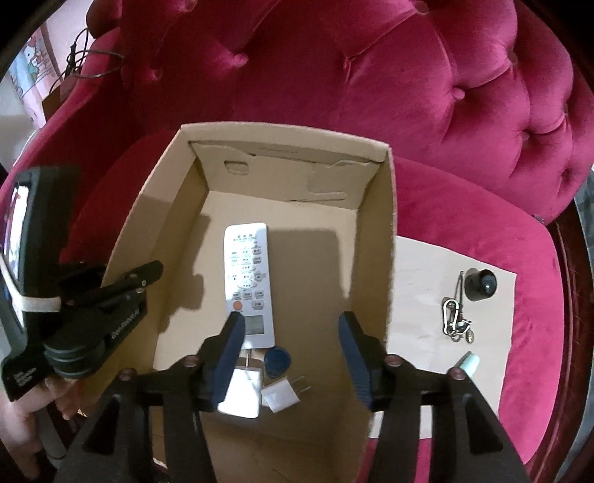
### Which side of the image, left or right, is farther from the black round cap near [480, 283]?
left

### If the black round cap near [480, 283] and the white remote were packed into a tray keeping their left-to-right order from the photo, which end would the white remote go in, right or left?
left

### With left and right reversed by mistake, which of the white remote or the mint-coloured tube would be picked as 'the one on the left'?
the mint-coloured tube

